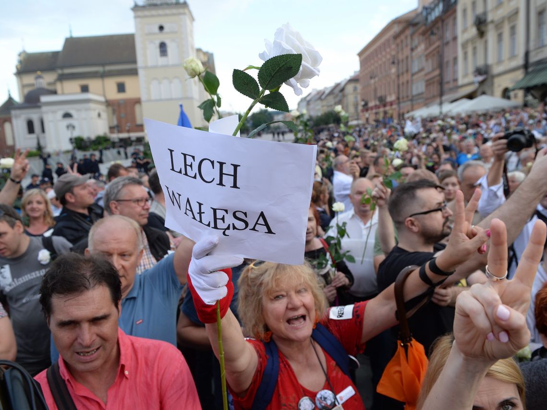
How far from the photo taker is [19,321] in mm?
3277

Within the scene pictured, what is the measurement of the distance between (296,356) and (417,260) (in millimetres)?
935

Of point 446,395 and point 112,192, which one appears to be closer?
point 446,395

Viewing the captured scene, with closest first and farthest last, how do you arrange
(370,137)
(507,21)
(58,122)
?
(370,137) < (507,21) < (58,122)

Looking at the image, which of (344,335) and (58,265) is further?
(344,335)

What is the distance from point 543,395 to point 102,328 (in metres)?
1.86

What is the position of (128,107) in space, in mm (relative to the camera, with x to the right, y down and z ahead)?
(-23050, -15482, 68597)

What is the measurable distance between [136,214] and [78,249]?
622mm

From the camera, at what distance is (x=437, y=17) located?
45.3 meters

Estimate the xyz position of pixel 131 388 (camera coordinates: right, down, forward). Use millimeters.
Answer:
(-601, 779, 1830)

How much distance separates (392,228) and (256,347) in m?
1.73

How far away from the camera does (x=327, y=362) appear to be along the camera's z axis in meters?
2.13

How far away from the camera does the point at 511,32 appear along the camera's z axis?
103 feet

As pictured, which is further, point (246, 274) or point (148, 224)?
point (148, 224)

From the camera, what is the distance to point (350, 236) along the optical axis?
4.17m

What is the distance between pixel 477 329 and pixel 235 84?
3.30 ft

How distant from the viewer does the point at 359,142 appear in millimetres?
17087

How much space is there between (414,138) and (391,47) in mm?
52654

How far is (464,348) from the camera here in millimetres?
1239

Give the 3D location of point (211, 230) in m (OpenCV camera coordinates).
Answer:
(-0.20, 0.08, 1.38)

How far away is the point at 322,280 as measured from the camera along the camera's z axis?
2.67 metres

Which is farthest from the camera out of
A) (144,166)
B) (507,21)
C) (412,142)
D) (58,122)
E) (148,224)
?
(58,122)

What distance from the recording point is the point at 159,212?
4868 millimetres
